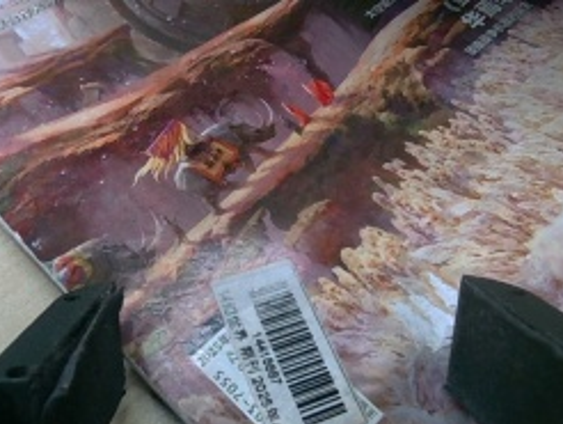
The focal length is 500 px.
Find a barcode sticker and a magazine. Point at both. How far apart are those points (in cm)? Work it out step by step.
Barcode sticker: at (287, 360), depth ≈ 10.3 cm
Magazine: at (271, 159), depth ≈ 13.0 cm
Gap across the image ≈ 4.8 cm
Depth gap = 13.0 - 10.3 = 2.7 cm
Distance = √(gap across the image² + depth gap²) = √(4.8² + 2.7²) = 5.5 cm
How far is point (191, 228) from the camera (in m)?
0.118
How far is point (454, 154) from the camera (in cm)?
13.3
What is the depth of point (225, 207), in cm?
12.1
